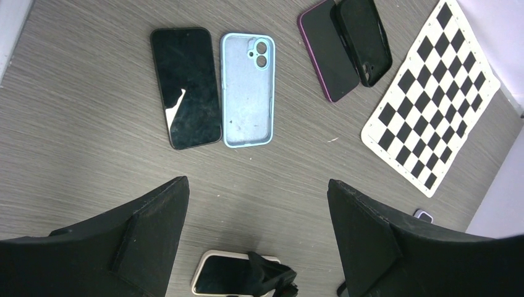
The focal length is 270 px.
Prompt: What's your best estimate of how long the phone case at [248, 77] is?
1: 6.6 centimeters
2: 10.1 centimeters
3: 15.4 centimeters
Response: 3: 15.4 centimeters

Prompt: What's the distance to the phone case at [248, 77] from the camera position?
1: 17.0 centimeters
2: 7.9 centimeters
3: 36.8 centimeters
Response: 3: 36.8 centimeters

